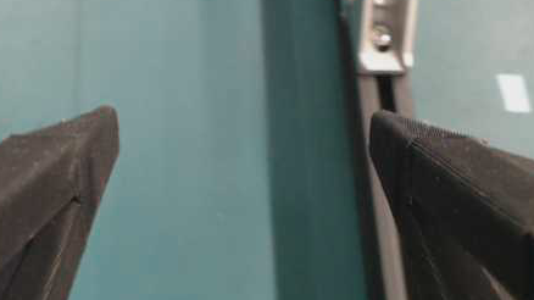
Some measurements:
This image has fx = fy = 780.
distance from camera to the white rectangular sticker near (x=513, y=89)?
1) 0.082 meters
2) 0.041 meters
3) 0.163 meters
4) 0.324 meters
4) 0.324 meters
